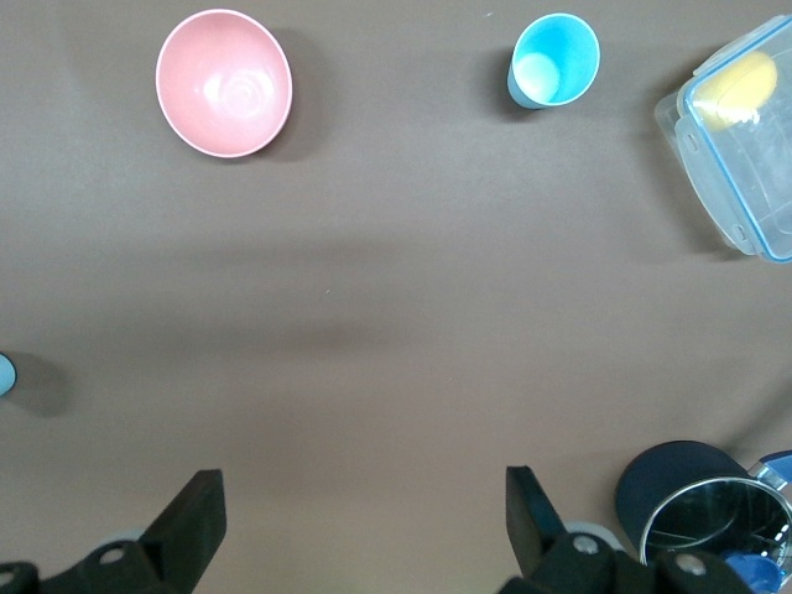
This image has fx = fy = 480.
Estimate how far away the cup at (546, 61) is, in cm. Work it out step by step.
Physical size ≈ 8.8 cm
Opposite edges: (511, 61), (599, 61)
Size in the image = 599 - 511 = 88 px
Distance from the camera = focal length · physical size / size in the image = 480 · 8.8 / 88 = 48.0 cm
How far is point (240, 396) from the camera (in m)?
0.60
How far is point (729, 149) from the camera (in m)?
0.45
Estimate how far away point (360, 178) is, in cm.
53.0
